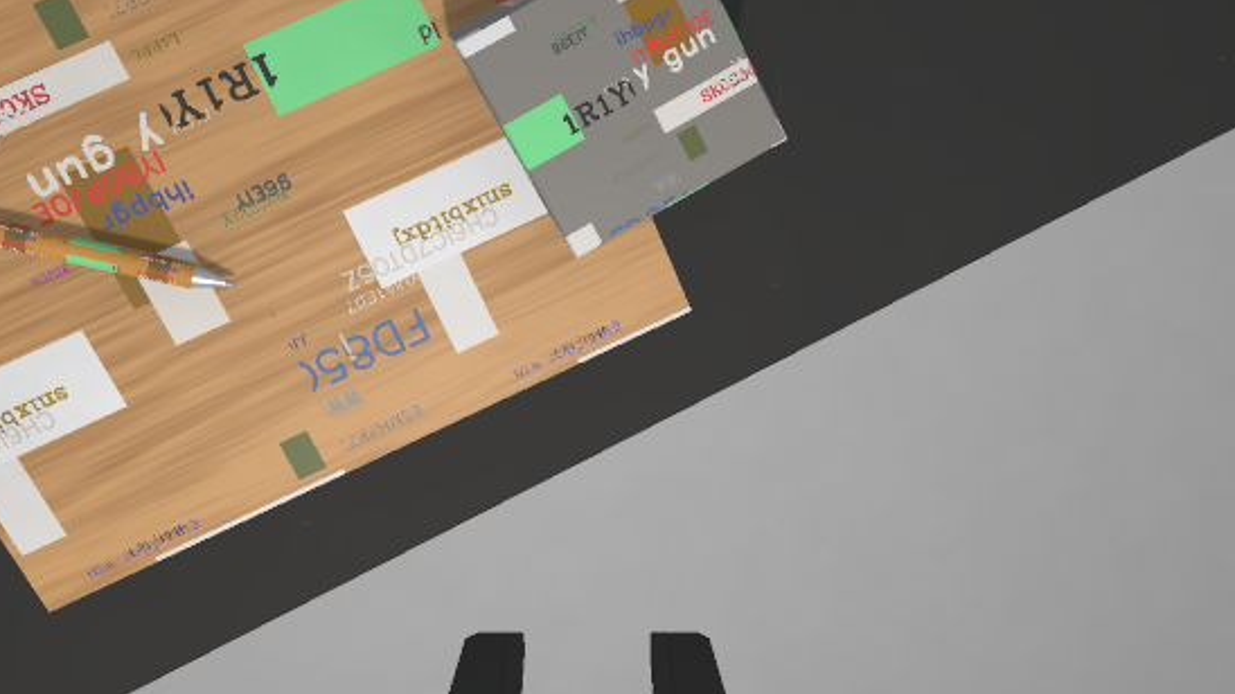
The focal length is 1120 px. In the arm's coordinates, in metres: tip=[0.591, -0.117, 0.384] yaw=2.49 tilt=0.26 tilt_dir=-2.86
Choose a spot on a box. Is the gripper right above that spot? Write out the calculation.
Box: at (620, 84)
Where the gripper would land: (462, 188)
Gap right in the picture ~ 0.055 m
Gap up in the picture ~ 0.052 m
Picture right, in the arm's axes = (cos(yaw), sin(yaw)) = (cos(2.49), sin(2.49)) = (-0.795, 0.606)
Picture up, in the arm's axes = (-sin(yaw), cos(yaw)) = (-0.606, -0.795)
Move = gap right * picture right + gap up * picture up = 0.055 * (-0.795, 0.606) + 0.052 * (-0.606, -0.795) = (-0.075, -0.008) m
New position = tip + move = (0.591, -0.117) + (-0.075, -0.008) = (0.516, -0.125) m
Distance to move = sqrt((-0.075)**2 + (-0.008)**2) = 0.075 m
Lined up (within 0.02 m)? 0.075 >= 0.02, so no
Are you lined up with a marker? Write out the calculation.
Marker: at (86, 253)
Where the gripper would land: (462, 188)
Gap right in the picture ~ -0.155 m
Gap up in the picture ~ -0.023 m
Picture right, in the arm's axes = (cos(yaw), sin(yaw)) = (cos(2.49), sin(2.49)) = (-0.795, 0.606)
Picture up, in the arm's axes = (-sin(yaw), cos(yaw)) = (-0.606, -0.795)
Move = gap right * picture right + gap up * picture up = -0.155 * (-0.795, 0.606) + (-0.023) * (-0.606, -0.795) = (0.137, -0.076) m
New position = tip + move = (0.591, -0.117) + (0.137, -0.076) = (0.728, -0.193) m
Distance to move = sqrt(0.137**2 + (-0.076)**2) = 0.157 m
Lined up (within 0.02 m)? 0.157 >= 0.02, so no
